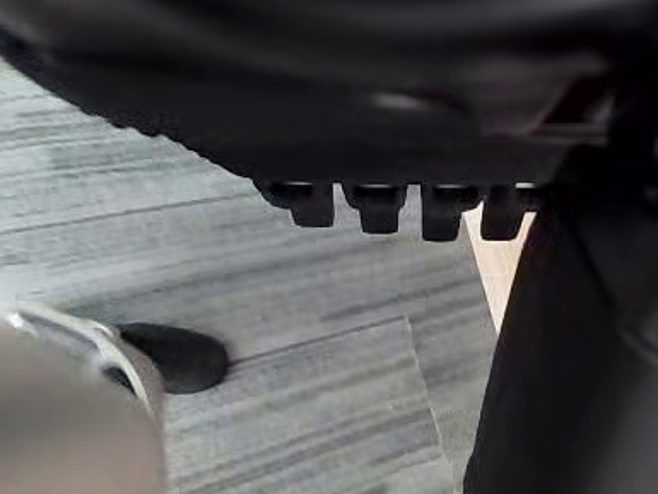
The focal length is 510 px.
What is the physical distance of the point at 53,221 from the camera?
567 millimetres

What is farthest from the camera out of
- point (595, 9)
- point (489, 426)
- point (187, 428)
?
point (187, 428)

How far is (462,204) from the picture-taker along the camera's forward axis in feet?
0.327

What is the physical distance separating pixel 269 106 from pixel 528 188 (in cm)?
4.9

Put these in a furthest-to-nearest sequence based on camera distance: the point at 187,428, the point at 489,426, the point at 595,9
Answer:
1. the point at 187,428
2. the point at 489,426
3. the point at 595,9

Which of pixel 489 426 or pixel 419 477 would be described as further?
pixel 419 477

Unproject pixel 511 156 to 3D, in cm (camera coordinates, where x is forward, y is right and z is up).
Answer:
(6.2, 2.3, 1.1)

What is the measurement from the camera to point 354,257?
61.5 cm

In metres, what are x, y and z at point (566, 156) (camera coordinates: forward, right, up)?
(0.058, 0.028, 0.011)

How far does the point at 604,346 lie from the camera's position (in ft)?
0.137

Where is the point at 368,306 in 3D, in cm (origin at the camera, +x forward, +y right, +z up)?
(60.8, 4.6, -7.2)

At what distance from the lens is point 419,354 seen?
0.608m

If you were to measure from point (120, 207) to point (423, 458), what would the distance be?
1.432 feet

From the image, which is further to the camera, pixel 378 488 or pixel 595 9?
pixel 378 488

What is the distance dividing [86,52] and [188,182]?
560 mm

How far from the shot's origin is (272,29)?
47 millimetres

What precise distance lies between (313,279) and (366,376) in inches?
5.15

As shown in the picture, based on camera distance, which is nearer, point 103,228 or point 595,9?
point 595,9

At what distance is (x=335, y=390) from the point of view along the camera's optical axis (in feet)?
1.918

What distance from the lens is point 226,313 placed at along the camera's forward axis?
57.9 cm

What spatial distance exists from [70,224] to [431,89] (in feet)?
1.912

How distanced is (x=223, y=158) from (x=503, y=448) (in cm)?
5.4

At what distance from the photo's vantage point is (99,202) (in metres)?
0.578
